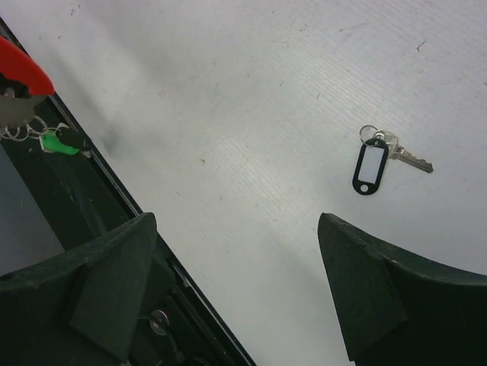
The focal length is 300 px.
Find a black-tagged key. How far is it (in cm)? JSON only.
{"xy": [374, 152], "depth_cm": 24.9}
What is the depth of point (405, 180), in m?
0.240
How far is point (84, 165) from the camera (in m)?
0.421
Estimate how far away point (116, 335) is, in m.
0.102
